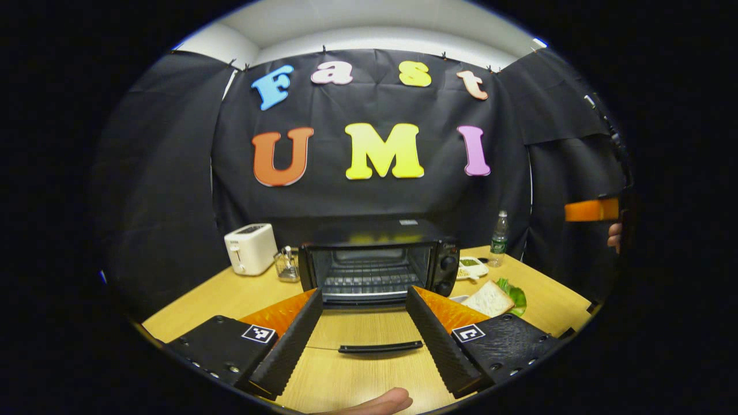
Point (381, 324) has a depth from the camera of 0.31 m.
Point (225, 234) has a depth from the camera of 0.72 m.
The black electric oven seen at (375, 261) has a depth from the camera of 0.54 m.
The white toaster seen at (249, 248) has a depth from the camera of 0.47 m.
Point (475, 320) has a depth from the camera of 0.08 m.
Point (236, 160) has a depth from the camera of 0.68 m.
